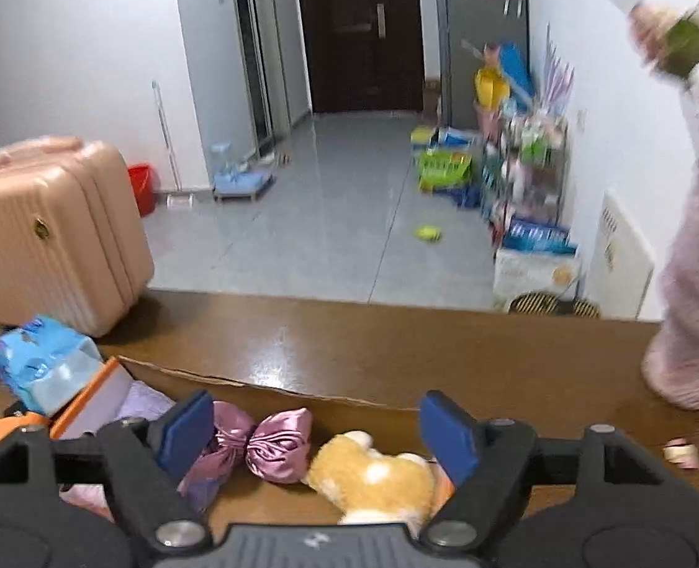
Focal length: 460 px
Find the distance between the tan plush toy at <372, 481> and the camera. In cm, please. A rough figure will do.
31cm or so.
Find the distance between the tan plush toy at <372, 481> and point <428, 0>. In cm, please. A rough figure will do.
Somewhere around 455cm.
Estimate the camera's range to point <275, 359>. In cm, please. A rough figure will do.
It's about 51cm away.
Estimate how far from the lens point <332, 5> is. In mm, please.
It's roughly 3957mm from the lens.
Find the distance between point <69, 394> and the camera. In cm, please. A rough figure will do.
Roughly 45cm.
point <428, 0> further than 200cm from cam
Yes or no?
yes
